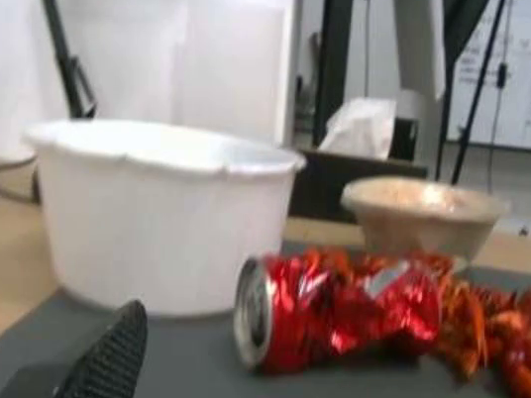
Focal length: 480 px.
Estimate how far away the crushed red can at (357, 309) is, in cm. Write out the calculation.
Actual size ≈ 13.5 cm
Opposite edges: (234, 316), (440, 306)
Apparent size = sqrt((440 - 234)^2 + (316 - 306)^2) = 206 px
Distance = focal length * actual size / apparent size = 480 * 13.5 / 206 = 31.5 cm
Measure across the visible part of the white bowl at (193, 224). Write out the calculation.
Actual size ≈ 17.4 cm
Opposite edges: (42, 200), (280, 238)
Apparent size = sqrt((280 - 42)^2 + (238 - 200)^2) = 241 px
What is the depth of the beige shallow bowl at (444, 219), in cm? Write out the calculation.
Actual size ≈ 14.0 cm
Opposite edges: (354, 212), (494, 224)
Apparent size = sqrt((494 - 354)^2 + (224 - 212)^2) = 141 px
Distance = focal length * actual size / apparent size = 480 * 14.0 / 141 = 47.7 cm
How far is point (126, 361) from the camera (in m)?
0.109
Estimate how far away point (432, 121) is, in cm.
262.2
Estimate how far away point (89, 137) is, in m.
0.449
